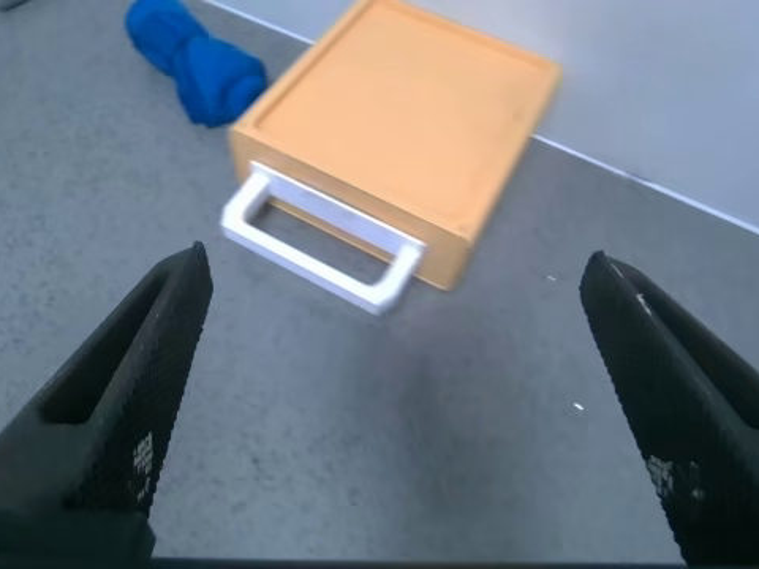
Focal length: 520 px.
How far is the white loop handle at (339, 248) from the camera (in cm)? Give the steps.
Physical span ≈ 14.6 cm
Edges: (235, 197), (406, 282)
Apparent span = √((406 - 235)² + (282 - 197)²) = 191 px
Depth = focal length · physical span / apparent span = 520 · 14.6 / 191 = 39.7 cm
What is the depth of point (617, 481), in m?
0.349
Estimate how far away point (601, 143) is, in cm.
47.5
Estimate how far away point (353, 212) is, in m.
0.374
